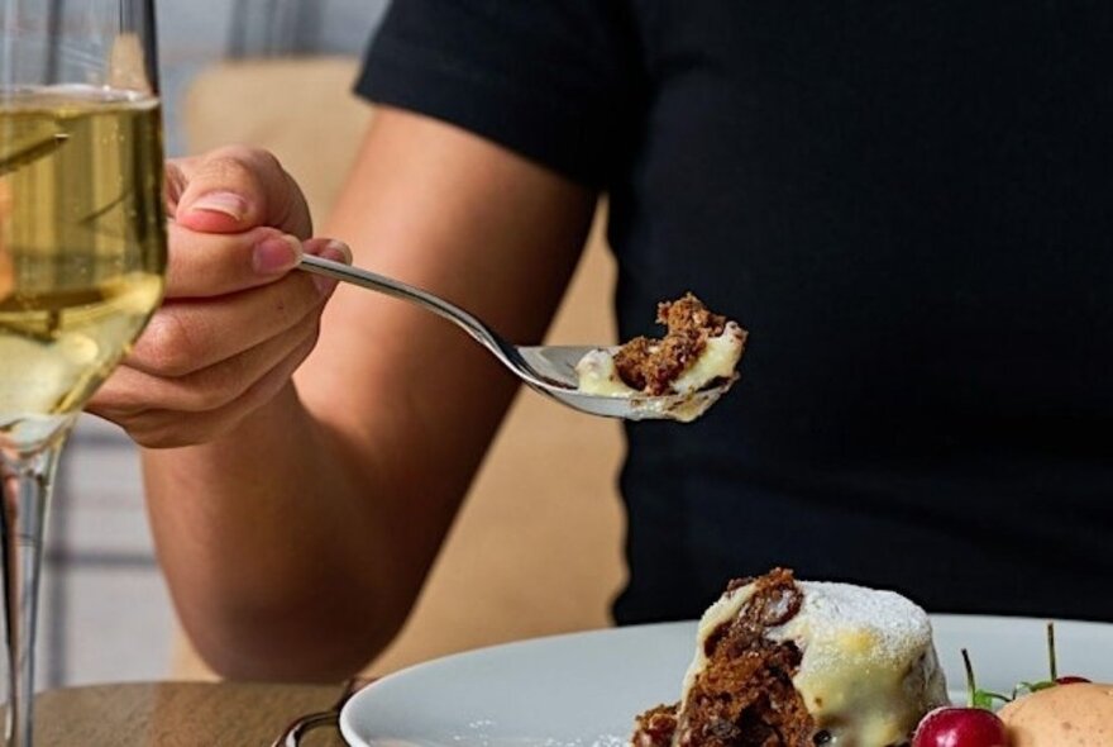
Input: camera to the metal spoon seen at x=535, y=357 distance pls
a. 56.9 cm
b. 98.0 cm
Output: b
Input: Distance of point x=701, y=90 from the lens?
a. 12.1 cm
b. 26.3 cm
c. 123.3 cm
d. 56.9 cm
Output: c
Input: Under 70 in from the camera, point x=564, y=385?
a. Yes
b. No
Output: a
